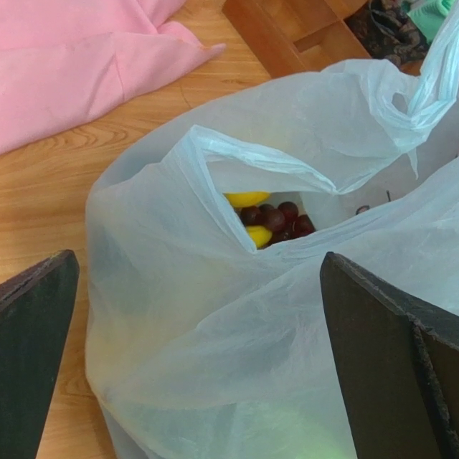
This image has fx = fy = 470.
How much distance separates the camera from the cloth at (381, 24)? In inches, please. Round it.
Roughly 21 inches.
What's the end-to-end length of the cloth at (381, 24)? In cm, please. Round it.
Roughly 9 centimeters.
